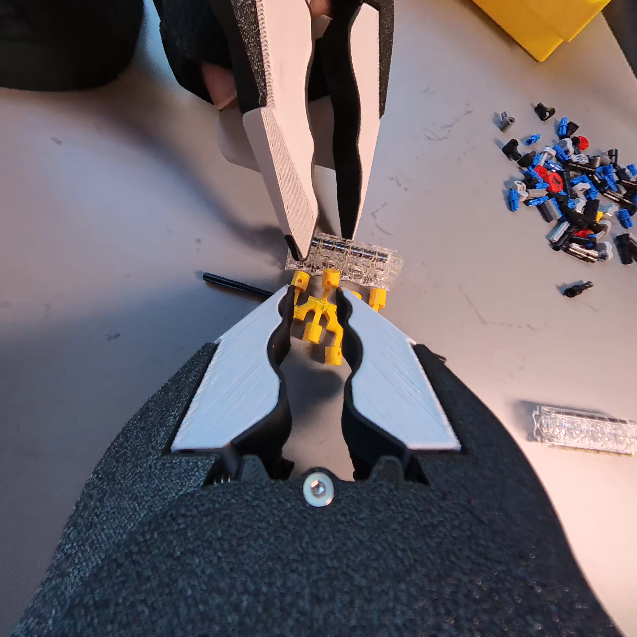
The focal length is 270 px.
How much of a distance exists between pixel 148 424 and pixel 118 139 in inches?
7.13

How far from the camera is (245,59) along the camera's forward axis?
88mm

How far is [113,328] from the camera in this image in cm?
13.9

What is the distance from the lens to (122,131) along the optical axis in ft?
0.53

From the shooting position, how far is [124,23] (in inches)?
6.56

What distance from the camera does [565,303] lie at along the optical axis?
19.5 cm

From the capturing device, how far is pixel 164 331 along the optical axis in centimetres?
14.3

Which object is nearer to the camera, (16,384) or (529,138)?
(16,384)

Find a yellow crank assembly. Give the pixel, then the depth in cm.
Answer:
(318, 307), 15.1 cm

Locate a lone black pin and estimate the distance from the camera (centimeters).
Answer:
[579, 289], 19.2 centimeters

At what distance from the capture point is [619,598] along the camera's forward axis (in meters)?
0.16

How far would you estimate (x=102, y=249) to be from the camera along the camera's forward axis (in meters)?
0.15

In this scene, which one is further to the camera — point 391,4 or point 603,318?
point 603,318

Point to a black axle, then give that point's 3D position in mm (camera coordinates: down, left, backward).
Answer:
(238,288), at (-17, 46, -151)

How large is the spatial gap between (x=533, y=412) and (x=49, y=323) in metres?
0.28

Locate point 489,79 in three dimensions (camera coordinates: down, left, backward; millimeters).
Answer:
(-207, -148, -232)

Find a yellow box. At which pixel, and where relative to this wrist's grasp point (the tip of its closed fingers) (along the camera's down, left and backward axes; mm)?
(537, 24), offset (-235, -186, -74)

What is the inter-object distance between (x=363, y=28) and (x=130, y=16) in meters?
0.16

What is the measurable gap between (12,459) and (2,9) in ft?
0.76

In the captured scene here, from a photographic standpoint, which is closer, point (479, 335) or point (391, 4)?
point (391, 4)

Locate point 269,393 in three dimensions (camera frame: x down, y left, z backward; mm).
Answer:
(22, 14, -76)
